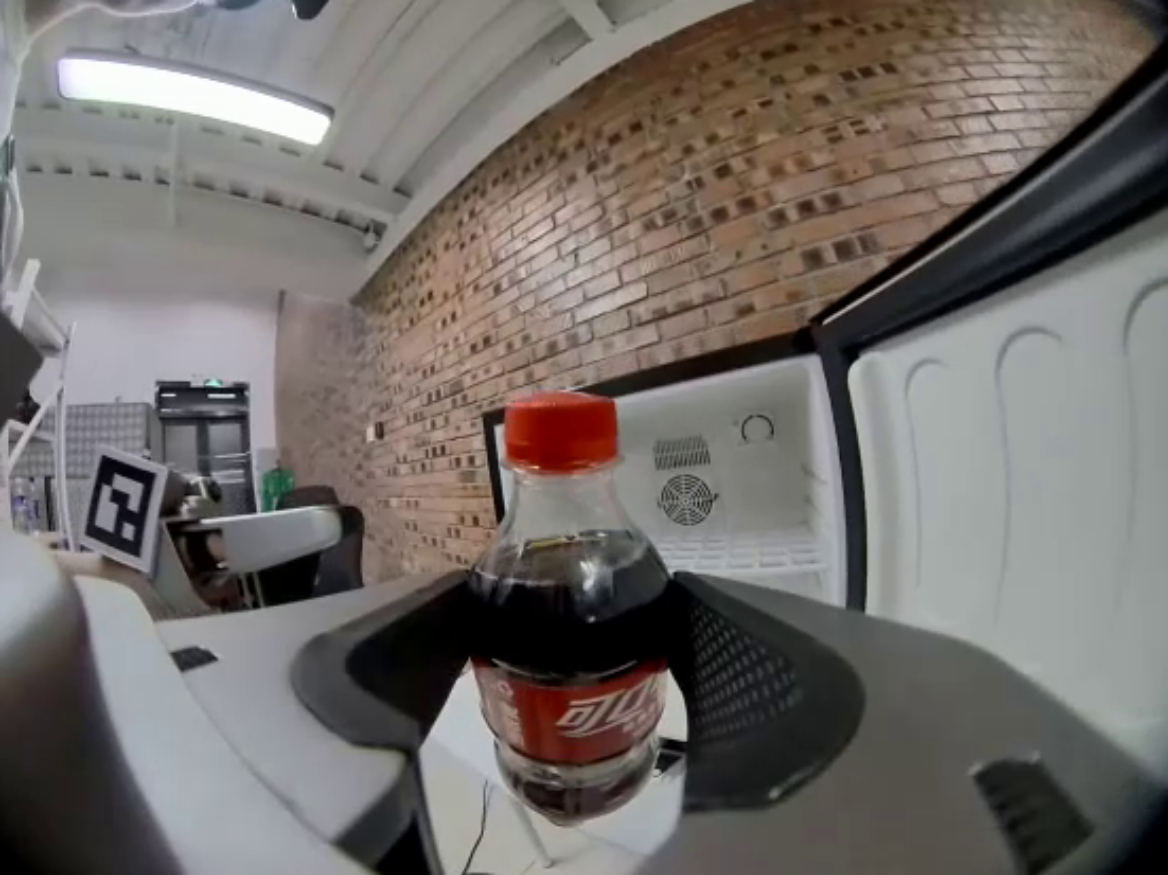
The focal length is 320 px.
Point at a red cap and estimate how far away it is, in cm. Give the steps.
Position in the image: (554, 431)
Edge pixels: (561, 393), (561, 471)
Apparent span = 471 - 393 = 78 px
Actual span ≈ 2.1 cm
Depth = focal length × actual span / apparent span = 320 × 2.1 / 78 = 8.6 cm
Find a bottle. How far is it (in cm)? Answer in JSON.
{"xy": [569, 585], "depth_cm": 7.8}
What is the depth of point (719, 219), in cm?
68.9
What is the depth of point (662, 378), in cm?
30.1
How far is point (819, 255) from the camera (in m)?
0.56
